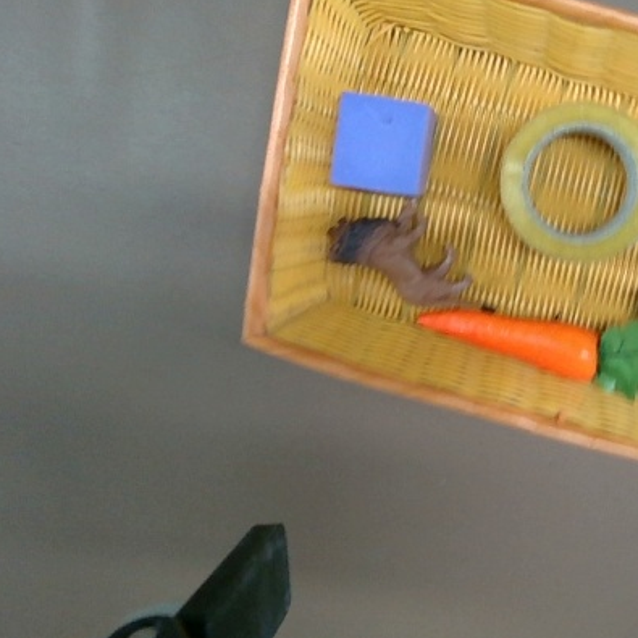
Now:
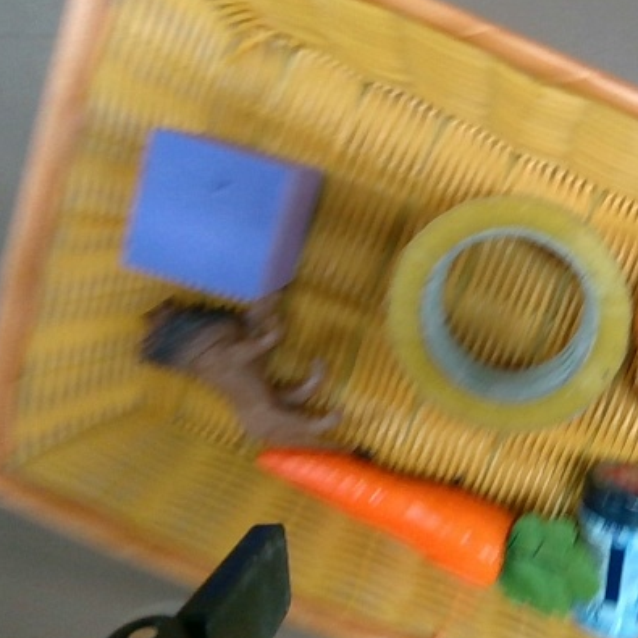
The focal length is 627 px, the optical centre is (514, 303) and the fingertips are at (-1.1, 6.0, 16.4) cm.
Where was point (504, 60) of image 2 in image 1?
[556, 13]
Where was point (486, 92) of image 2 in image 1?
[544, 38]
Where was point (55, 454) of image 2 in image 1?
[289, 325]
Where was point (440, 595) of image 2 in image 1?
[557, 392]
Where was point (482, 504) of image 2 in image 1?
[576, 328]
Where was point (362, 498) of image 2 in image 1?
[494, 334]
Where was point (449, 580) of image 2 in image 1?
[562, 383]
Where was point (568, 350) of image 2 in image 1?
[621, 206]
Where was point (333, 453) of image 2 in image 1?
[467, 309]
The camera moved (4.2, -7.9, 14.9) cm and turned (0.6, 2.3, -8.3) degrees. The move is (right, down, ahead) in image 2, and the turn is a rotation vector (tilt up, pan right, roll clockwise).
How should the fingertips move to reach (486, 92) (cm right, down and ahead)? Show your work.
In image 1: (544, 38)
Lens distortion: small
Without the rotation = (544, 38) rotated by (-0.6, -2.3, 8.3) degrees = (556, 52)
Parallax in x = 556 - 486 = 70 px
Pixels from centre = 556 - 514 = 42 px
Depth = (focal length * move right - pixels from centre * move ahead) / parallax = (627 * 4.2 - 42 * 14.9) / 70 = (2633.4 - 625.8) / 70 = 2007.6 / 70 = 28.7 cm
Right of the camera = (x - centre x) * depth / focal length = (486 - 514) * 28.7 / 627 = -1.3 cm
Down from the camera = (y - centre y) * depth / focal length = (92 - 303) * 28.7 / 627 = -9.7 cm
Offset = (right, down, depth) - fingertips = (-1.3, -9.7, 28.7) - (-1.1, 6.0, 16.4) = (-0.2, -15.7, 12.3) cm
Between the fingers? no
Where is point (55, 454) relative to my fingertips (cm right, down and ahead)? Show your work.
In image 1: (289, 325)
Lens distortion: small
Without the rotation = (289, 325) rotated by (-0.6, -2.3, 8.3) degrees = (259, 297)
Parallax in x = 259 - 55 = 204 px
Pixels from centre = 259 - 514 = -255 px
Depth = (focal length * move right - pixels from centre * move ahead) / parallax = (627 * 4.2 - (-255) * 14.9) / 204 = (2633.4 - (-3799.5)) / 204 = 6432.9 / 204 = 31.5 cm
Right of the camera ~ -23.3 cm
Down from the camera ~ 7.7 cm
Offset = (right, down, depth) - fingertips = (-23.3, 7.7, 31.5) - (-1.1, 6.0, 16.4) = (-22.2, 1.7, 15.1) cm
Between the fingers? no
